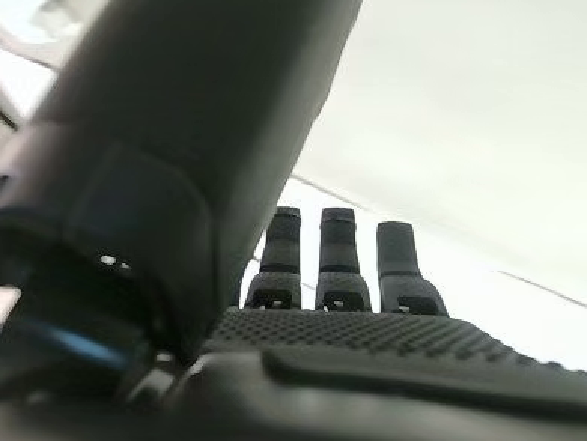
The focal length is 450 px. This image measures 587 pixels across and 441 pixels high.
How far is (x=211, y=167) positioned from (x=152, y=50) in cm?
1.6

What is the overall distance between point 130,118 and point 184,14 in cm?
1.6

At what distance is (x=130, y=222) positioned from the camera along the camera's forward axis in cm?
4.8

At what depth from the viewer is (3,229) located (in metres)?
0.048

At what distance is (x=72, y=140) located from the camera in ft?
0.164

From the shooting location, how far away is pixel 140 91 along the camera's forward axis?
0.052 metres

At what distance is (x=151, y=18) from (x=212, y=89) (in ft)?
0.041

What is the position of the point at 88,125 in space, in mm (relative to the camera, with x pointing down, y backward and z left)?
(-11, -51, 24)

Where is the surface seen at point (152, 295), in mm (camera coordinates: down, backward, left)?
(8, -51, 16)

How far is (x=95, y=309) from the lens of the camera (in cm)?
5.2

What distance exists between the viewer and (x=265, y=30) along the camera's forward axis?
0.059m

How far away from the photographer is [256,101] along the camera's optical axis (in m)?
0.058

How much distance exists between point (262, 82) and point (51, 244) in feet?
0.104

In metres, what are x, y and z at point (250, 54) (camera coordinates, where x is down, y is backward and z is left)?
(-0.021, -0.057, 0.006)

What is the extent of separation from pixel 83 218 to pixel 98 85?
0.68 inches

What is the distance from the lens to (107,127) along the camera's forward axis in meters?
0.051

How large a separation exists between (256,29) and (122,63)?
0.70 inches

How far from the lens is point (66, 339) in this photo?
50 mm
